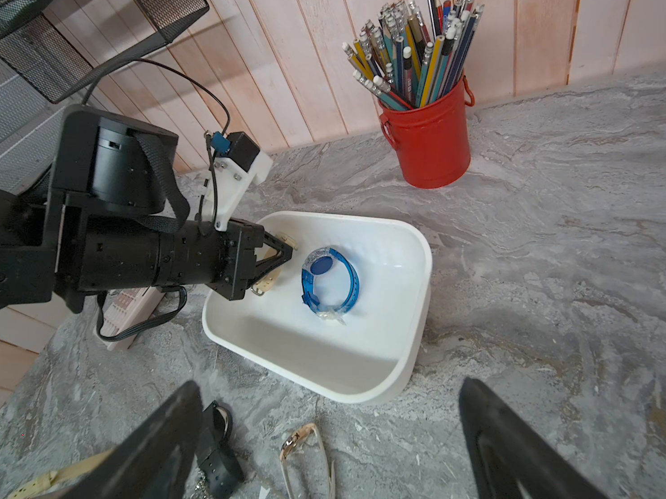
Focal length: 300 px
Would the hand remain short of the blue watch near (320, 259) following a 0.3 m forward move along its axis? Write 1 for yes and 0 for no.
0
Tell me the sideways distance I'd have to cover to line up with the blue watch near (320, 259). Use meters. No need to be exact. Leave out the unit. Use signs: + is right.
-0.02
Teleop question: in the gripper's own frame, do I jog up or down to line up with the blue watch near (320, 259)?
down
